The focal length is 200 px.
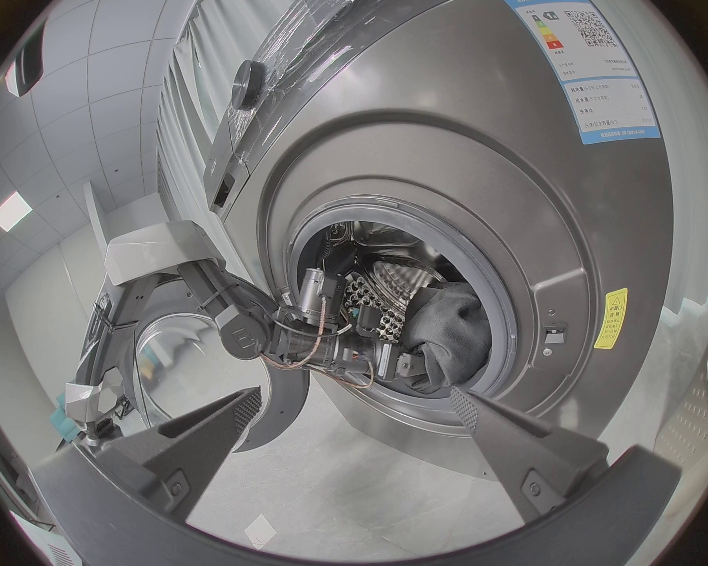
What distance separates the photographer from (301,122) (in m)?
0.158

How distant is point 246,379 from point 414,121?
0.462 meters

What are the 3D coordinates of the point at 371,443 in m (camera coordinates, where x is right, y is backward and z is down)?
(0.057, -0.535, 0.503)

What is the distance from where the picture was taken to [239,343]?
19.8cm

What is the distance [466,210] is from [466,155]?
0.126 ft

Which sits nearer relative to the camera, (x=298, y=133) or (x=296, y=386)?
(x=298, y=133)

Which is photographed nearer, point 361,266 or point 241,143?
point 241,143

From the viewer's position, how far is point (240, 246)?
1.260ft

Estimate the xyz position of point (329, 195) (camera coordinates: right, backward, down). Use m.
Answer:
(-0.025, -0.200, -0.090)

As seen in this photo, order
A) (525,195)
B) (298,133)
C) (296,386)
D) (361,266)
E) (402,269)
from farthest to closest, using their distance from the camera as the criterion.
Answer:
(361,266) > (402,269) > (296,386) > (298,133) > (525,195)

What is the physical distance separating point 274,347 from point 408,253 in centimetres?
39.9

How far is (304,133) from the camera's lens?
0.164 meters

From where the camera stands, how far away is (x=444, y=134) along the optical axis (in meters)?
0.110

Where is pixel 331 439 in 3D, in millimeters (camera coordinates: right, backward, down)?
(-77, -599, 548)

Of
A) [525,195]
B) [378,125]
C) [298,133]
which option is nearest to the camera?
[525,195]

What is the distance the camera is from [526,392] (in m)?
0.159

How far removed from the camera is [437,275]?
477 mm

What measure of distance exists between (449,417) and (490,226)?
285 millimetres

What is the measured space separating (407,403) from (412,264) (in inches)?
13.09

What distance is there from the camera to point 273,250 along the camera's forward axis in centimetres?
31.9

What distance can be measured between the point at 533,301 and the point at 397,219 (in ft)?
0.425

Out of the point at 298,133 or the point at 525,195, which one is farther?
the point at 298,133

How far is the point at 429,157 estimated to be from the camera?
0.414 ft
